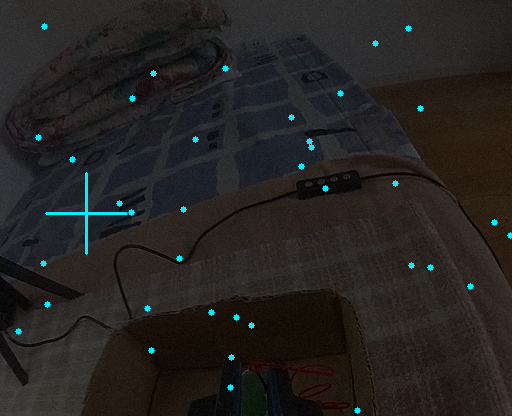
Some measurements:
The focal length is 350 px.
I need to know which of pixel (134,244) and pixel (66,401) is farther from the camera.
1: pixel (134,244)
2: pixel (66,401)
1
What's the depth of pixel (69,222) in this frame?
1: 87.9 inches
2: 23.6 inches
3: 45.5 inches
2
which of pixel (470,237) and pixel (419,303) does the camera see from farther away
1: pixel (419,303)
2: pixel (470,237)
2
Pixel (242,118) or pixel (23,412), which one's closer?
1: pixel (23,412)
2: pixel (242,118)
1
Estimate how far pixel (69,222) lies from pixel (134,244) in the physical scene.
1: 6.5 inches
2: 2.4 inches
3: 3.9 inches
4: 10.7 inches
4
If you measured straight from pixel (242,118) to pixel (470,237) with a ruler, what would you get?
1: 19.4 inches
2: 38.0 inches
1
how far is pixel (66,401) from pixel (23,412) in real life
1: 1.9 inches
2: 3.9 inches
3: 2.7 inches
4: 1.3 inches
3
